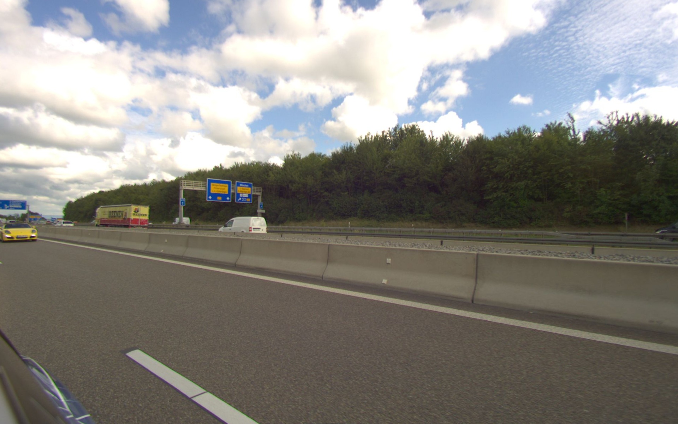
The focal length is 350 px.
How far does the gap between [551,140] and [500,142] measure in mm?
5564

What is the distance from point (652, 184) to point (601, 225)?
595 cm

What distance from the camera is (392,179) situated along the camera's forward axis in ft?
191

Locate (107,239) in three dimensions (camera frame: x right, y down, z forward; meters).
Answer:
(-12.07, 1.47, 18.81)

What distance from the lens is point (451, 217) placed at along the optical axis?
49.1 m

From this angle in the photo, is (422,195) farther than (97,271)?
Yes

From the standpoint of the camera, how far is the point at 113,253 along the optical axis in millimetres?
15912

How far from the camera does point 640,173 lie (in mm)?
35272

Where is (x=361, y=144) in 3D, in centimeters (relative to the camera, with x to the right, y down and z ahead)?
(499, -1177, 6447)

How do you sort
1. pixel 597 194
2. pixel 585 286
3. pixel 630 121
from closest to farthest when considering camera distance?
pixel 585 286, pixel 597 194, pixel 630 121

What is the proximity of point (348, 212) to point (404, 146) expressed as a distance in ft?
48.9

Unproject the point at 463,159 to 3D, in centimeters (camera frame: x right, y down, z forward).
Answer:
(1814, -693, 4945)

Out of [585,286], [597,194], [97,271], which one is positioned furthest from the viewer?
[597,194]

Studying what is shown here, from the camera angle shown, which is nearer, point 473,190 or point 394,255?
point 394,255

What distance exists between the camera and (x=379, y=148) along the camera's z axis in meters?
67.0

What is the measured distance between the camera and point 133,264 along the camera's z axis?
11.7 m

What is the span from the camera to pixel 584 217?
127 feet

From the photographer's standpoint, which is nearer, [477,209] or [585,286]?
[585,286]

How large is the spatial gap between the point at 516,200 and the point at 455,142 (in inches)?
600

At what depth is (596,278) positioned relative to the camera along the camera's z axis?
4979 mm

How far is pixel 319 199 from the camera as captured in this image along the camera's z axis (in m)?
69.3

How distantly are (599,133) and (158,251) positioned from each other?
47.5 metres

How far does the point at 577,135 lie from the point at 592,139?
286cm
